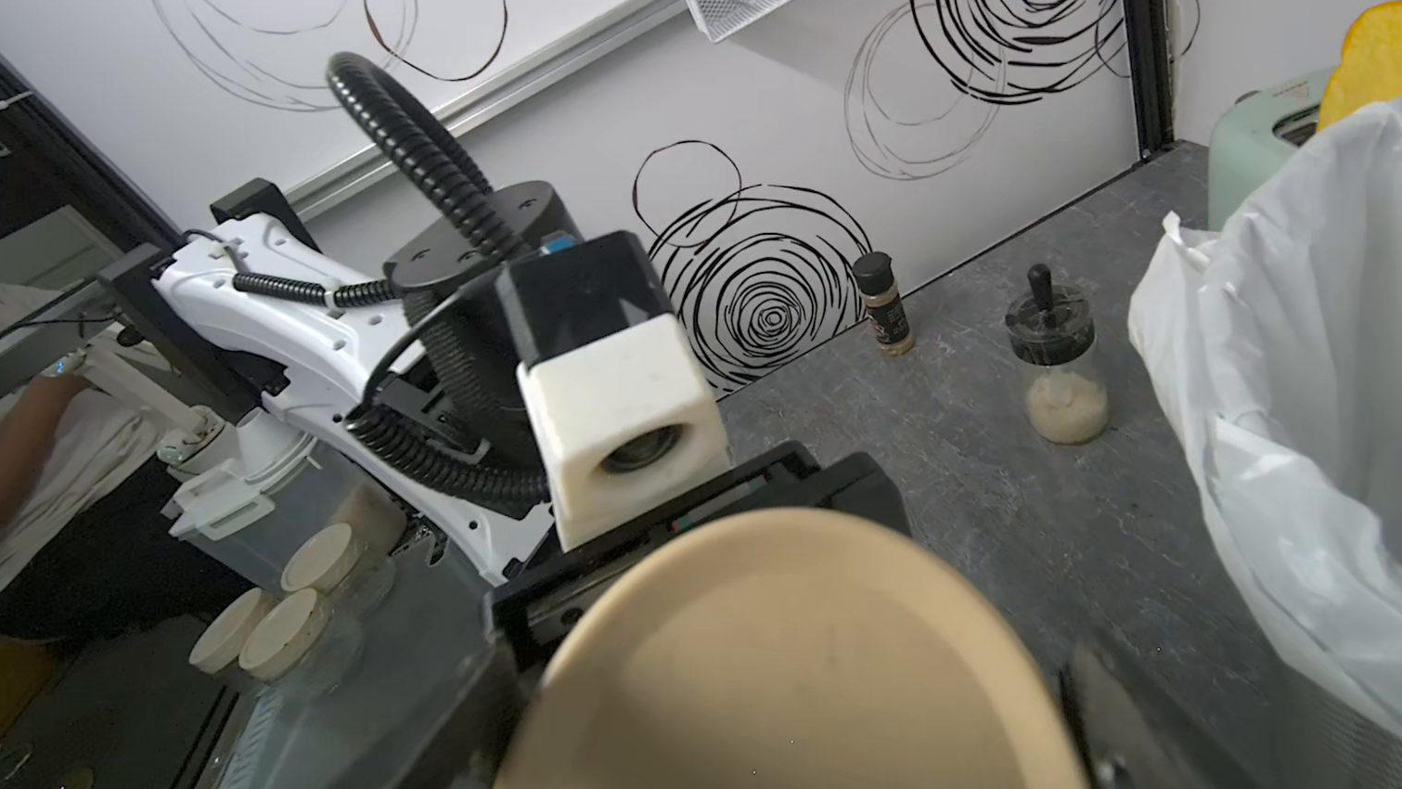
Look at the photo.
Cropping slivers off the image's lower edge, which object is lost sooner, the small black-capped bottle at 873,269 or the tan lid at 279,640?
the tan lid
Approaching the tan lid to sweep it over to the jar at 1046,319: come at it from the left or right, in camera terms?
left
If a robot sorting these two by position mixed up its rule and ordered them left-to-right instead of right-to-left, which comes first, the jar or the tan lid?
the tan lid
With y pointing up, when moving the mouse from the jar to the tan lid, is the vertical offset negative or positive?
negative
